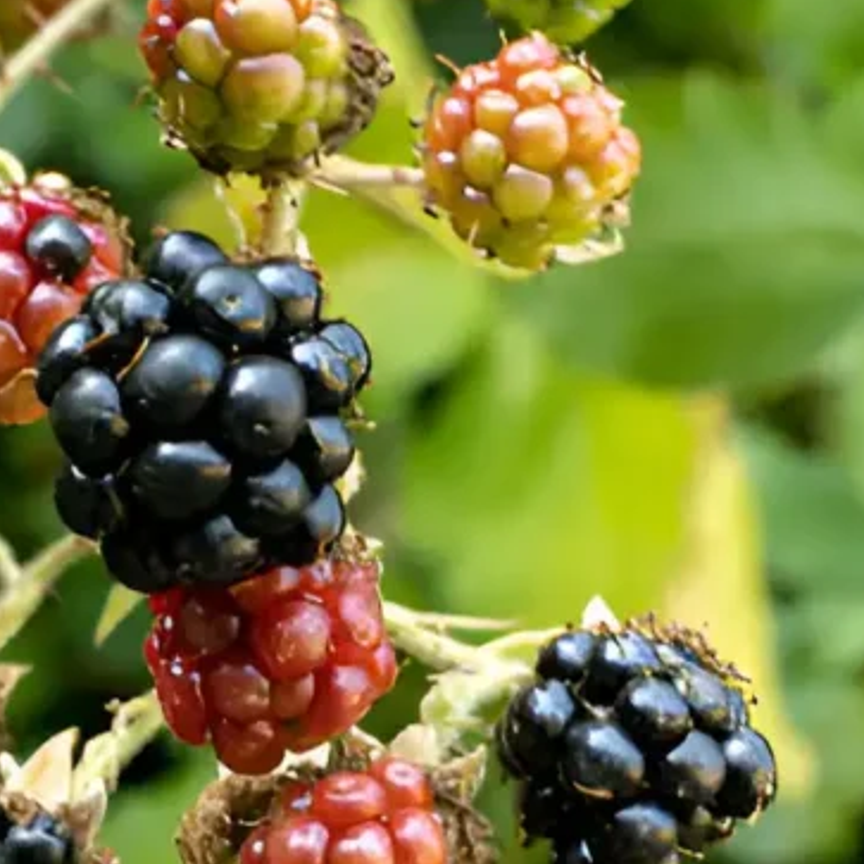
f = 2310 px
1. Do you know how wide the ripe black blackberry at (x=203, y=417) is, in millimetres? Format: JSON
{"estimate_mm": 22}
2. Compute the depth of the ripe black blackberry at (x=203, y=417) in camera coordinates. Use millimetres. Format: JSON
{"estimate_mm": 159}
